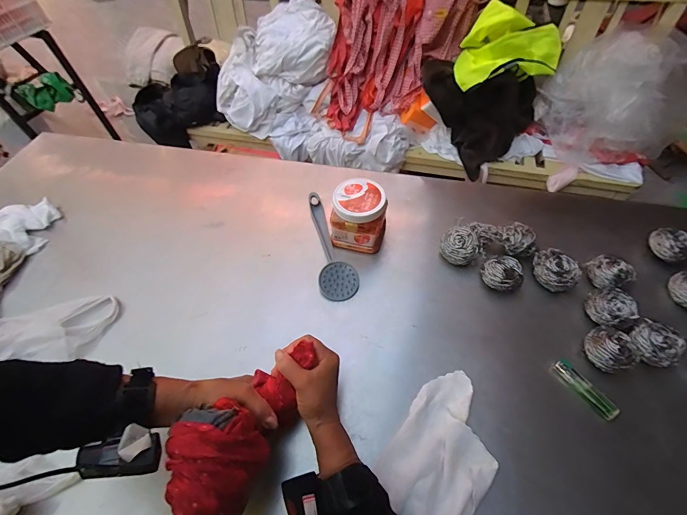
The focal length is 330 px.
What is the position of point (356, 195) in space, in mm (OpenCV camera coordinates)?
(22, -107, 572)

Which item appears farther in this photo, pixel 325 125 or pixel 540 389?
pixel 325 125

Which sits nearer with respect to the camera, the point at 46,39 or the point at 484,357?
the point at 484,357

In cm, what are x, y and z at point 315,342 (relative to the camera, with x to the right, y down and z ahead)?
(-3.4, 10.4, 41.0)

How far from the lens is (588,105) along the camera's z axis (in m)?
1.13

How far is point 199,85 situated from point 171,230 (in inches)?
44.88

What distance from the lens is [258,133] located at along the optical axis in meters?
1.45

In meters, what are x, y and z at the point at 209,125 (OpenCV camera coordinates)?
(-0.624, -0.612, 1.543)

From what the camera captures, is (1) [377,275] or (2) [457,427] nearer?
(2) [457,427]

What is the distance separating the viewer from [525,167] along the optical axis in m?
1.27

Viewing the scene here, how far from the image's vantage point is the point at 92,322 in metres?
0.56

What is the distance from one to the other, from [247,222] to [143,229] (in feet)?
0.73

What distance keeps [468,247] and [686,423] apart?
355mm

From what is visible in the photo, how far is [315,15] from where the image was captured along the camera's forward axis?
49.93 inches

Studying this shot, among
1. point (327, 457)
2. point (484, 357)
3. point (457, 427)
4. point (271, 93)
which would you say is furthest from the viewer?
point (271, 93)

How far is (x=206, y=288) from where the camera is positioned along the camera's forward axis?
0.60 m

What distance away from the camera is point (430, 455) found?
41.4cm

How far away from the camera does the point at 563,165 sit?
1.26 m

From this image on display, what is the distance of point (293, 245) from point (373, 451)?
1.200 feet

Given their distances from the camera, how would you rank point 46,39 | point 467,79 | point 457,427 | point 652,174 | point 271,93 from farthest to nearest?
point 652,174 > point 46,39 > point 271,93 > point 467,79 > point 457,427

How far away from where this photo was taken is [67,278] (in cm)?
62.8

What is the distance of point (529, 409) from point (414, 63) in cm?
126.0

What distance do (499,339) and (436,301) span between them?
0.11m
